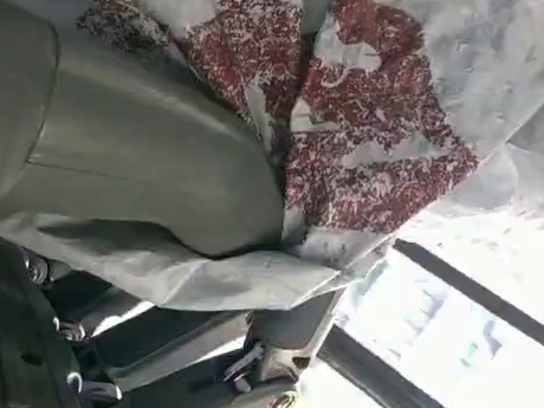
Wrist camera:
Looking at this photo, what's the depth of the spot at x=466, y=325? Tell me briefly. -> The depth at the spot at x=466, y=325 is 2.57 m.
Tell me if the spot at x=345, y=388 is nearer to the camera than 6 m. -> yes
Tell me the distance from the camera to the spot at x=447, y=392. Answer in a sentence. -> The distance from the camera to the spot at x=447, y=392 is 2.54 m.
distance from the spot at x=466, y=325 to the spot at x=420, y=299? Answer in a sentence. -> Measured in 3D, the distance from the spot at x=466, y=325 to the spot at x=420, y=299 is 0.25 m.
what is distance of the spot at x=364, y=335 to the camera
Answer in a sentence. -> The distance from the camera to the spot at x=364, y=335 is 2.73 m.
